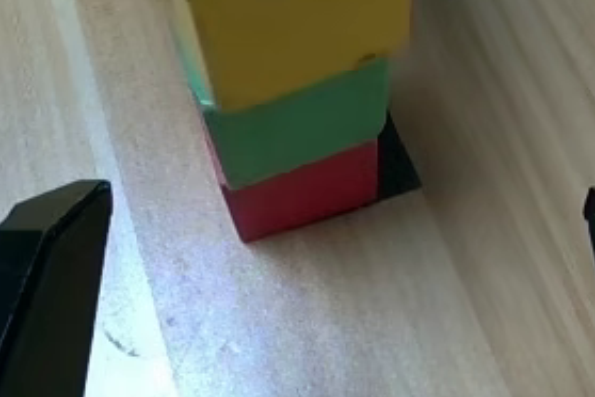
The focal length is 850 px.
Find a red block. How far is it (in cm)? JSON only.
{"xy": [335, 184], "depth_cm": 21.8}
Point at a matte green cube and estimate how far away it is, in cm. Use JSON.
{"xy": [329, 118], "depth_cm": 18.4}
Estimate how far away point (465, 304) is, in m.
0.220
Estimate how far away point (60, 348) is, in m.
0.101
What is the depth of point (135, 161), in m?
0.251
